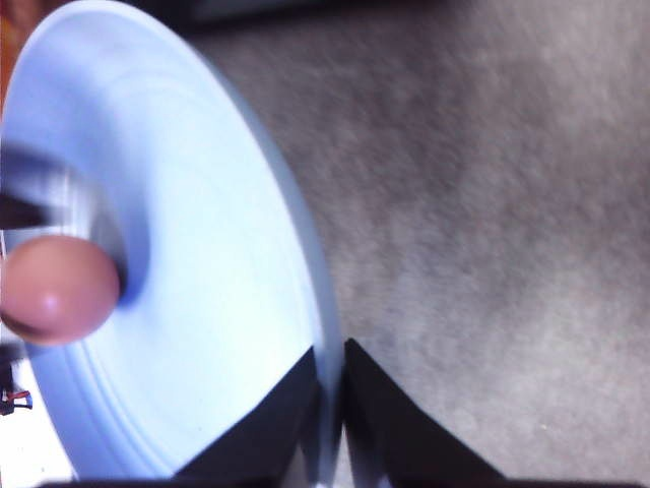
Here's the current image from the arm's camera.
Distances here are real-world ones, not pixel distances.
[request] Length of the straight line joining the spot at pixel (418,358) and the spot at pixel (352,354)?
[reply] 8.4 cm
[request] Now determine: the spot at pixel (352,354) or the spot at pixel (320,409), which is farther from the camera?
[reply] the spot at pixel (352,354)
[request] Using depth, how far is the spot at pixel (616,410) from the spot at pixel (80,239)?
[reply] 20.1 cm
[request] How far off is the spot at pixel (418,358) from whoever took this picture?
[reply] 18.8 cm
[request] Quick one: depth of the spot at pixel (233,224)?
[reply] 14.2 cm
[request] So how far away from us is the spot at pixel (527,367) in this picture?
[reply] 16.2 cm
